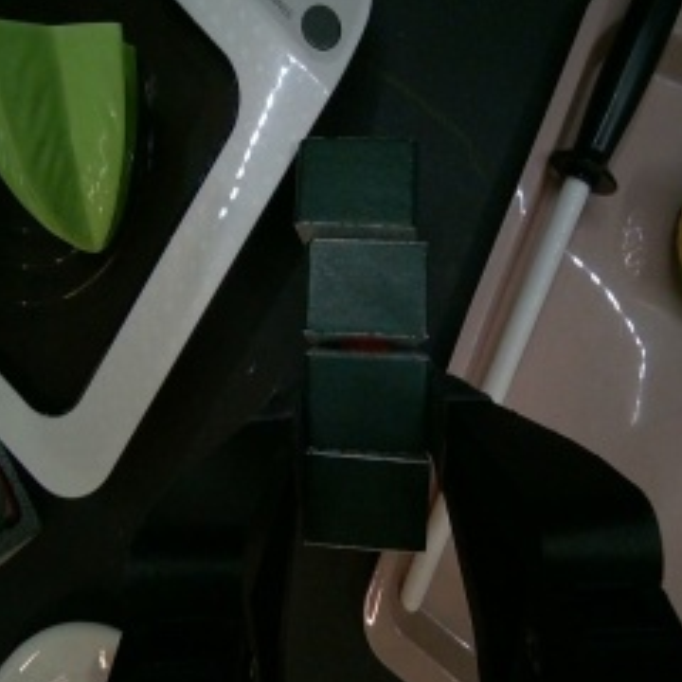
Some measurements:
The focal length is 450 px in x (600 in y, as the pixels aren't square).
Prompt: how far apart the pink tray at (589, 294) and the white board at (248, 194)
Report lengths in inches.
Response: 5.1 in

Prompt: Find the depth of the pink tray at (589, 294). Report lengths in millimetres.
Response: 170 mm

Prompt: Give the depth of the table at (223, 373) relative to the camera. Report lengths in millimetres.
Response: 187 mm

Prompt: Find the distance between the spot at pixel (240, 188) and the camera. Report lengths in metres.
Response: 0.146 m

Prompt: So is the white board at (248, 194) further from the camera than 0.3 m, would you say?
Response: No

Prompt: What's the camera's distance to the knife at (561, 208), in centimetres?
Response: 16.0 cm

